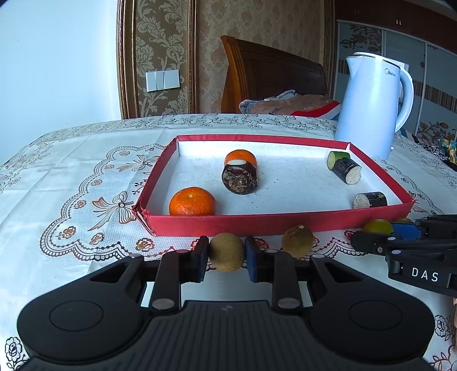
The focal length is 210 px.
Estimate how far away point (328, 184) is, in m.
0.281
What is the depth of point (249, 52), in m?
1.136
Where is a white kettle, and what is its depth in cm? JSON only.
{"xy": [371, 105], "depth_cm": 34.8}
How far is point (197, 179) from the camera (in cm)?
28.3
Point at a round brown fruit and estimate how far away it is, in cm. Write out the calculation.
Position in the image: (227, 251)
Opposite edges: (227, 232), (227, 272)
Apparent size = 272 - 232 = 40 px
Physical size ≈ 2.7 cm
Distance from the camera = focal length · physical size / apparent size = 210 · 2.7 / 40 = 14.2 cm
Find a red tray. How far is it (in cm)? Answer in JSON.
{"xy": [257, 223], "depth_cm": 18.5}
